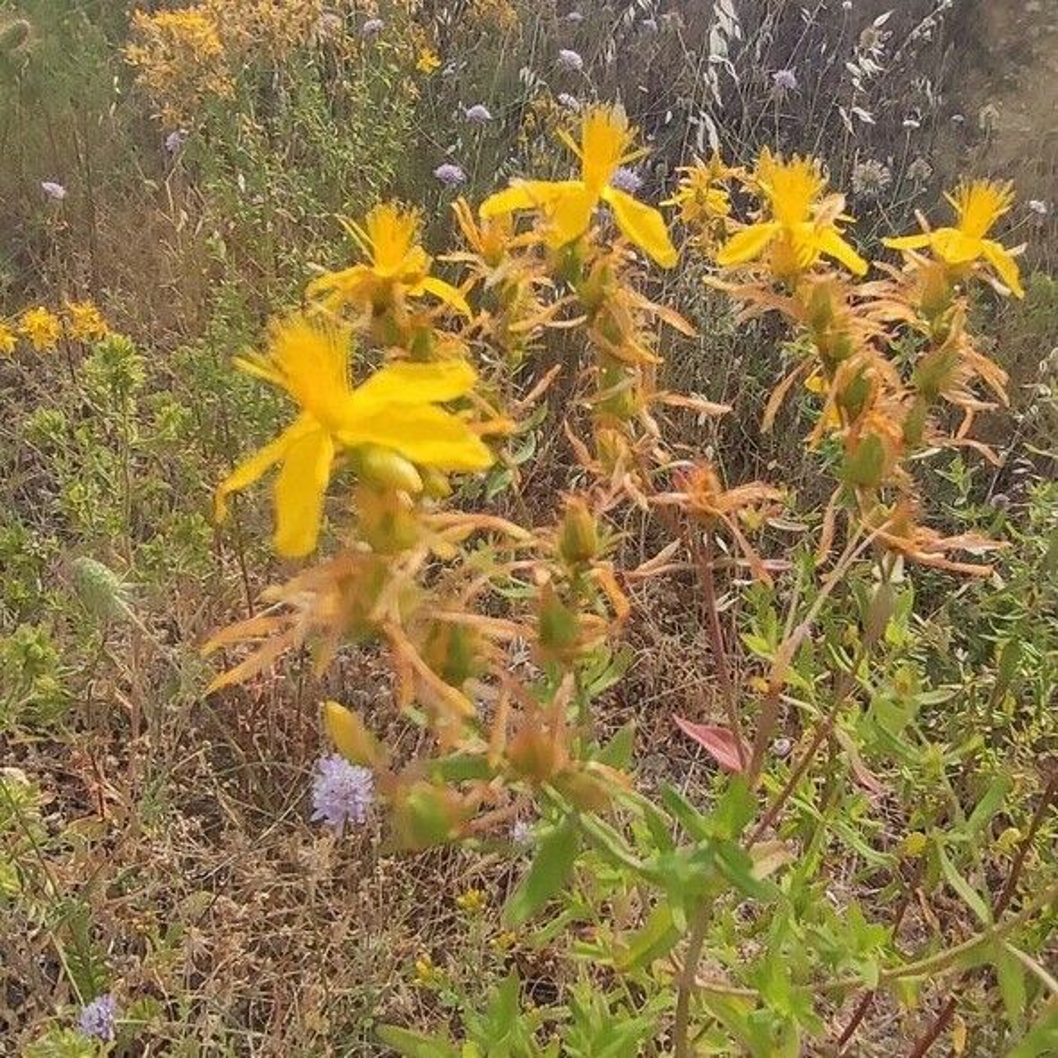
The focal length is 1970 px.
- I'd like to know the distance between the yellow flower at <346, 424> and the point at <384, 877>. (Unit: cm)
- 19.6 cm
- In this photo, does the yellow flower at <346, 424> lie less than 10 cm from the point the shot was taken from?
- no
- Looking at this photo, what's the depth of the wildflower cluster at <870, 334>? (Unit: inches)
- 10.0 in
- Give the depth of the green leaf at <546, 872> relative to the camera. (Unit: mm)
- 216 mm
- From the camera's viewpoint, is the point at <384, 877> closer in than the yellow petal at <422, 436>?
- no
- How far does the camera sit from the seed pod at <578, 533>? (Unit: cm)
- 22.3 cm
